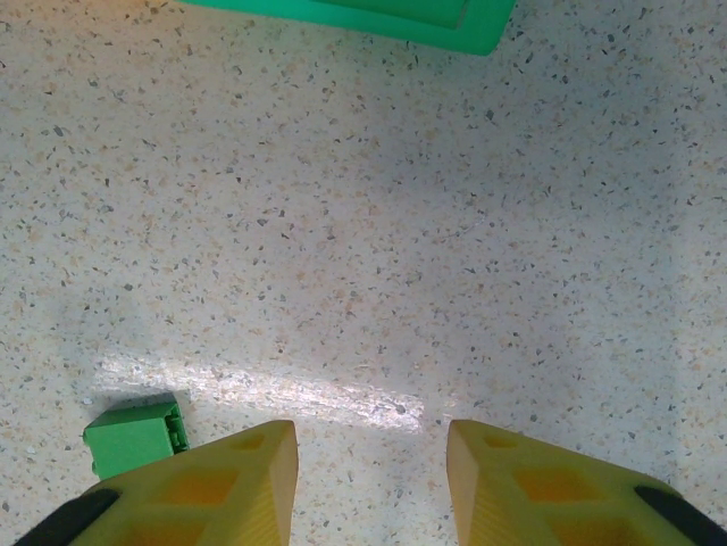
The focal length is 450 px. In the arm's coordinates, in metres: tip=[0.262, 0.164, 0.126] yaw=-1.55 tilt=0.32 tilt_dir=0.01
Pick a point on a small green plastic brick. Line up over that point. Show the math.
Small green plastic brick: at (134, 438)
Going straight down, the gripper lands at: (370, 317)
Gap right in the picture ≈ -0.110 m
Gap up in the picture ≈ -0.053 m
Picture right, in the arm's axes = (cos(yaw), sin(yaw)) = (cos(-1.55), sin(-1.55)) = (0.021, -1.000)
Picture up, in the arm's axes = (-sin(yaw), cos(yaw)) = (1.000, 0.021)
Move = gap right * picture right + gap up * picture up = -0.110 * (0.021, -1.000) + (-0.053) * (1.000, 0.021) = (-0.055, 0.109) m
Target = tip + move = (0.262, 0.164) + (-0.055, 0.109) = (0.207, 0.273) m
Distance to move = sqrt((-0.055)^2 + 0.109^2) = 0.122 m
Lined up before moving (within 0.02 m)? 0.122 >= 0.02, so no
